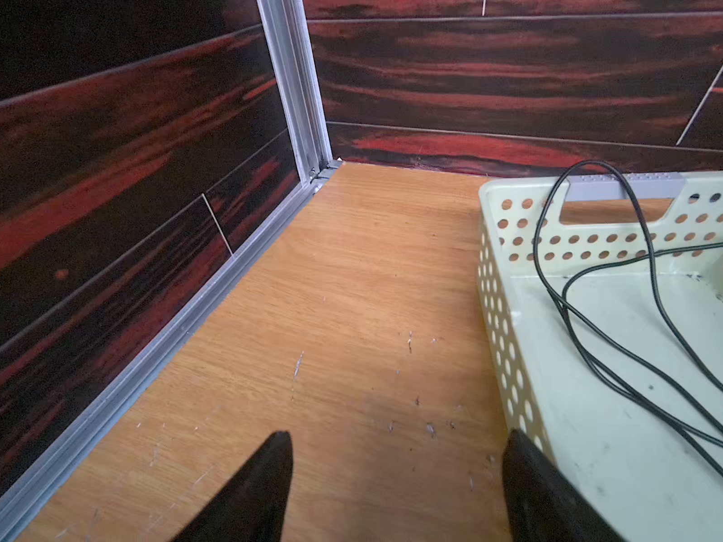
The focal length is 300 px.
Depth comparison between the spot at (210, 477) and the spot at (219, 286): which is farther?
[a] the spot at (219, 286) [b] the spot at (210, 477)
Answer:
[a]
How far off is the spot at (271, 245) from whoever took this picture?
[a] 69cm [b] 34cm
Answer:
[b]
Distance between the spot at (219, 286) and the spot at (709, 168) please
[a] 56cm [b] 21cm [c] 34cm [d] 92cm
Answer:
[a]
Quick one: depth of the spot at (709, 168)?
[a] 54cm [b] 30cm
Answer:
[b]
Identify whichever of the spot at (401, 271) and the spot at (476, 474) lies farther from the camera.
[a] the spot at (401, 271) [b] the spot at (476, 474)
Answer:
[a]
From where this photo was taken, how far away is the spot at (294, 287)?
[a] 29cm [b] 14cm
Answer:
[a]
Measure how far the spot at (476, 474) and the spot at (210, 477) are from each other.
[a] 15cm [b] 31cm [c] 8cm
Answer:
[a]
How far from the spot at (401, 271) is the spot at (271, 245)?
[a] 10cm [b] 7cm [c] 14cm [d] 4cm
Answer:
[c]
